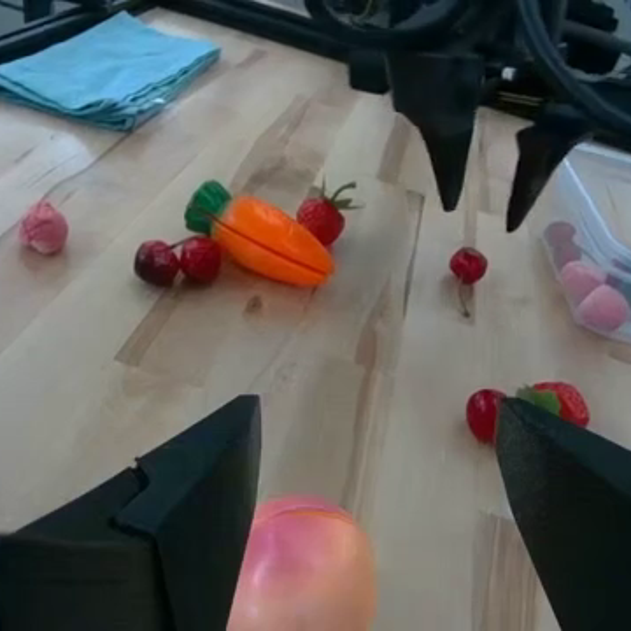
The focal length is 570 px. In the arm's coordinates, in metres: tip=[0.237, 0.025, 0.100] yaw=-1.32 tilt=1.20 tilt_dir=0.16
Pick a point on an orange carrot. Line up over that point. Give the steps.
Orange carrot: at (263, 237)
Going straight down, the gripper lands at: (291, 621)
Error right in the image ~ -0.026 m
Error up in the image ~ 0.213 m
Image right, in the arm's axes = (cos(yaw), sin(yaw)) = (cos(-1.32), sin(-1.32)) = (0.248, -0.969)
Image up, in the arm's axes = (-sin(yaw), cos(yaw)) = (0.969, 0.248)
Move = error right * image right + error up * image up = -0.026 * (0.248, -0.969) + 0.213 * (0.969, 0.248) = (0.200, 0.078) m
Target = tip + move = (0.237, 0.025) + (0.200, 0.078) = (0.437, 0.103) m
Distance to move = sqrt(0.200**2 + 0.078**2) = 0.215 m
Lined up before moving (within 0.02 m)? 0.215 >= 0.02, so no
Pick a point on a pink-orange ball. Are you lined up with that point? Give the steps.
Pink-orange ball: at (297, 561)
Going straight down, the gripper lands at: (291, 621)
Error right in the image ~ 0.000 m
Error up in the image ~ 0.016 m
Image right, in the arm's axes = (cos(yaw), sin(yaw)) = (cos(-1.32), sin(-1.32)) = (0.248, -0.969)
Image up, in the arm's axes = (-sin(yaw), cos(yaw)) = (0.969, 0.248)
Move = error right * image right + error up * image up = 0.000 * (0.248, -0.969) + 0.016 * (0.969, 0.248) = (0.016, 0.004) m
Target = tip + move = (0.237, 0.025) + (0.016, 0.004) = (0.253, 0.029) m
Distance to move = sqrt(0.016**2 + 0.004**2) = 0.016 m
Lined up (within 0.02 m)? 0.016 < 0.02, so yes
